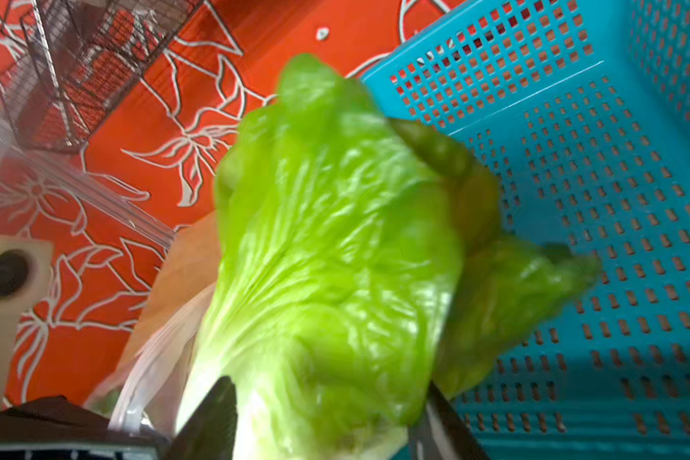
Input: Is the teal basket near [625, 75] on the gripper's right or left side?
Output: right
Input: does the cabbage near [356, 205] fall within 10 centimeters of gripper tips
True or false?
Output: True
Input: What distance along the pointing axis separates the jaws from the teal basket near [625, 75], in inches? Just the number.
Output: 9.5
